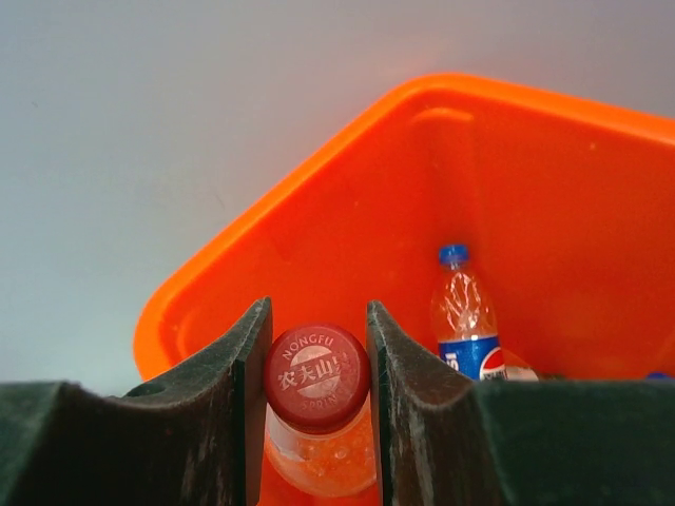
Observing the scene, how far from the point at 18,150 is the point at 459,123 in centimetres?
36.2

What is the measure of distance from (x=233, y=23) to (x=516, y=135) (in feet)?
0.703

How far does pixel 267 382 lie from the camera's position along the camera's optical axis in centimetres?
10.9

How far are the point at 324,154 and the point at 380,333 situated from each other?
21.5 centimetres

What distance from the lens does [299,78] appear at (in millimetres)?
324

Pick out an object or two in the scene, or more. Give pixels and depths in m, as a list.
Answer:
- blue-capped bottle (464,317): 0.408 m

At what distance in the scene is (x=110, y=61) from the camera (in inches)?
11.69

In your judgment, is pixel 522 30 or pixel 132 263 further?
pixel 132 263

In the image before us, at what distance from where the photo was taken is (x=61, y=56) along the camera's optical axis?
290mm

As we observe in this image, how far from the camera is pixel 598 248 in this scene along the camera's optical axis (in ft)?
0.987

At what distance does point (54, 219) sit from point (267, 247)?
0.848 ft

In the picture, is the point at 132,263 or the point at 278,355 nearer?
the point at 278,355

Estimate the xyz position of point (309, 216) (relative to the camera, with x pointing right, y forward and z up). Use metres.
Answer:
(-0.023, 0.302, 0.029)

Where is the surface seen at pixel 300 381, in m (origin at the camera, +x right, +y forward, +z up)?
(-0.010, 0.105, -0.032)

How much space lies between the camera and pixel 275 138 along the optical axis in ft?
1.179

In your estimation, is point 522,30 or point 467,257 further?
point 467,257

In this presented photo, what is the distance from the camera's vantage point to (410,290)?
0.421 m

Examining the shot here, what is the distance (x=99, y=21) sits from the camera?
27.7cm
